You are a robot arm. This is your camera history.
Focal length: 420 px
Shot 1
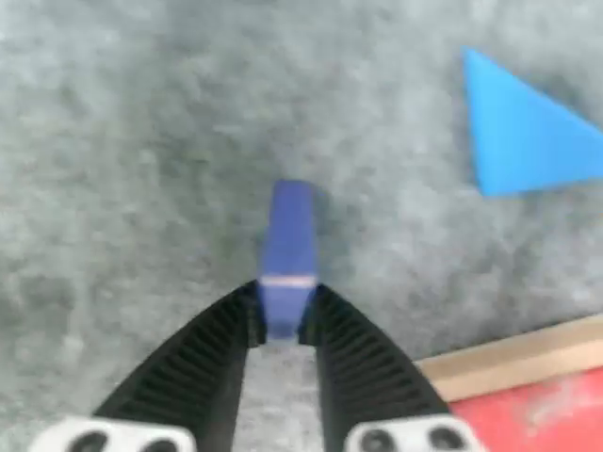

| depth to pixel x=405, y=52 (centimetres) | 9.3 |
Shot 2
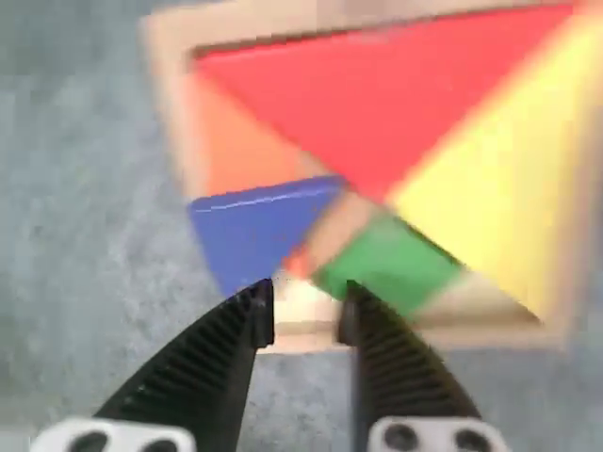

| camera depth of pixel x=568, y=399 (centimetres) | 17.2 |
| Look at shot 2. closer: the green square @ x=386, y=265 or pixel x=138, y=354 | green square @ x=386, y=265 |
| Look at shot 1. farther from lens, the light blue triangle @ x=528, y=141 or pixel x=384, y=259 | pixel x=384, y=259 |
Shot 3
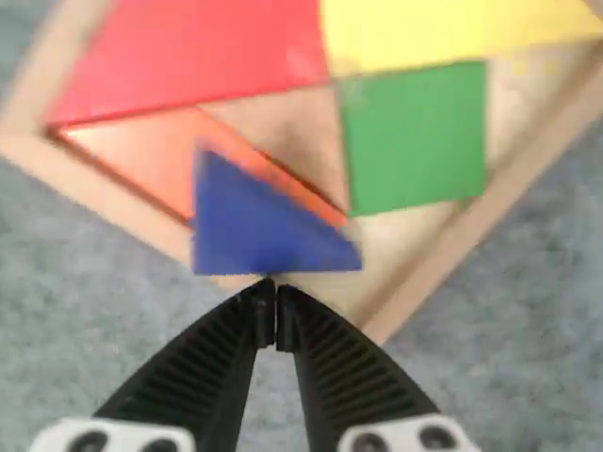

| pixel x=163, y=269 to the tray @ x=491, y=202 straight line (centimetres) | 9.7 |
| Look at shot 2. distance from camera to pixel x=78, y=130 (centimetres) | 13.8 |
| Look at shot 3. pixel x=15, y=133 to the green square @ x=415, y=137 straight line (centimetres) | 10.1 |
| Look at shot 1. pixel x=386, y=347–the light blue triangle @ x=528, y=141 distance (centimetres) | 5.5 |
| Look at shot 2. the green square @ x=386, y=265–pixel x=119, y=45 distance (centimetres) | 10.6 |
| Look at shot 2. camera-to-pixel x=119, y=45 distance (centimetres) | 12.5 |
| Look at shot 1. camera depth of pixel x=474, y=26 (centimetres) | 9.1 |
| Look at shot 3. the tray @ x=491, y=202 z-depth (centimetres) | 12.0 |
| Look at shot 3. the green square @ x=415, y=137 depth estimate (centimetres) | 11.2 |
